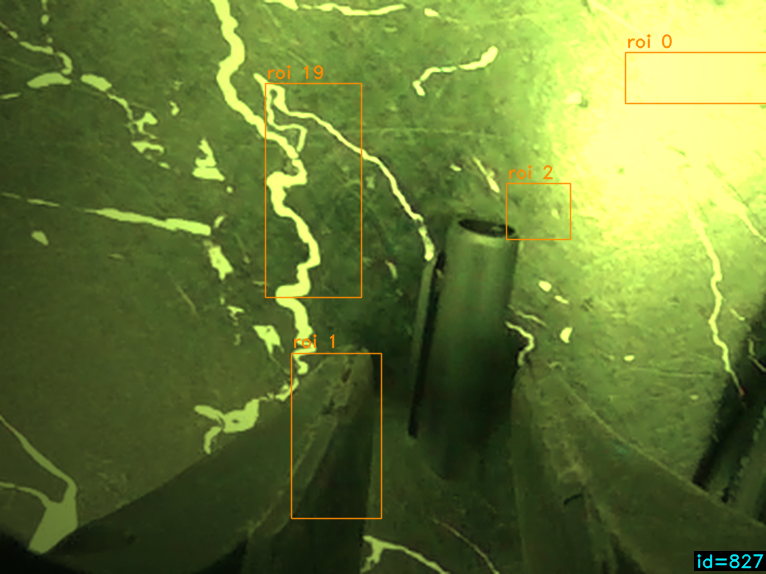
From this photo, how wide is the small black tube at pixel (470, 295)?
16 mm
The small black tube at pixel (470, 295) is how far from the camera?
139 mm
